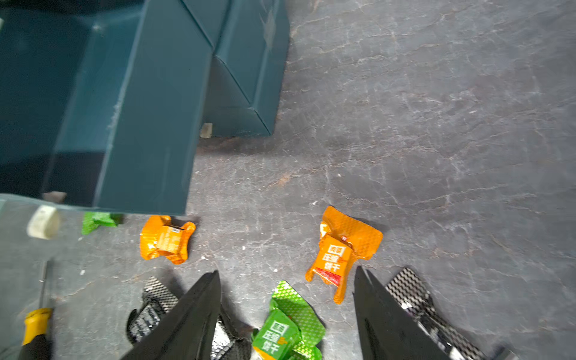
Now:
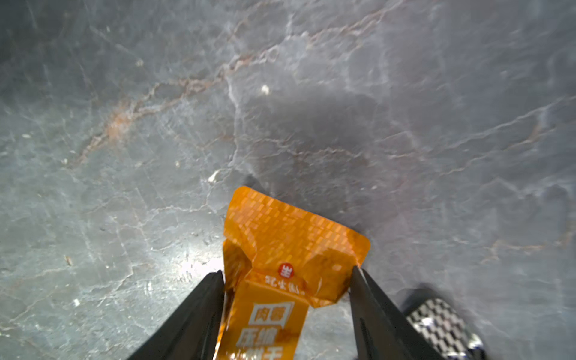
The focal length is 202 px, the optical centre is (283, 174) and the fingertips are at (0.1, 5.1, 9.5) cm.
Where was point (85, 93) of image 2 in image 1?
[274, 167]
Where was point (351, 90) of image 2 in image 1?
[371, 179]
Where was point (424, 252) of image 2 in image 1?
[402, 248]
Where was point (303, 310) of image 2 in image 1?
[349, 251]
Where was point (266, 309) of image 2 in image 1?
[334, 247]
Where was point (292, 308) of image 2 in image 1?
[344, 249]
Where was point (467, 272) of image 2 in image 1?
[424, 261]
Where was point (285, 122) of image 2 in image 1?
[345, 187]
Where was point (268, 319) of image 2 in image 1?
[335, 251]
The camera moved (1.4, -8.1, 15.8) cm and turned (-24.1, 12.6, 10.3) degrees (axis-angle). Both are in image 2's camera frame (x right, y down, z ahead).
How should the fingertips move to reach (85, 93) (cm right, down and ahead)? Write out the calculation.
Match in image 1: (274, 167)
Lens distortion: small
With the camera's turn undone = (274, 167) rotated by (24.1, -12.6, -10.3) degrees = (214, 80)
Shift in x = 214 - 85 = 129 px
Pixels from centre = 214 - 283 = -69 px
Depth = (focal length * move right - pixels from centre * move ahead) / shift = (202 * 1.4 - (-69) * 15.8) / 129 = (282.8 - (-1090.2)) / 129 = 1373 / 129 = 10.6 cm
Right of the camera ~ -10.5 cm
Down from the camera ~ -4.0 cm
From the fingertips = (right, down, depth) - fingertips = (-10.5, -4.0, 10.6) - (0.1, 5.1, 9.5) = (-10.6, -9.1, 1.1) cm
If I closed now, would that point be between the fingertips? no
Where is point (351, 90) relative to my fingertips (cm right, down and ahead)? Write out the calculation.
Match in image 1: (371, 179)
Lens distortion: small
With the camera's turn undone = (371, 179) rotated by (24.1, -12.6, -10.3) degrees = (319, 80)
Shift in x = 319 - 351 = -32 px
Pixels from centre = 319 - 283 = 36 px
Depth = (focal length * move right - pixels from centre * move ahead) / shift = (202 * 1.4 - 36 * 15.8) / (-32) = (282.8 - 568.8) / (-32) = -286 / (-32) = 8.9 cm
Right of the camera ~ 3.0 cm
Down from the camera ~ -3.4 cm
From the fingertips = (right, down, depth) - fingertips = (3.0, -3.4, 8.9) - (0.1, 5.1, 9.5) = (2.9, -8.5, -0.6) cm
If I closed now, would that point be between the fingertips? no
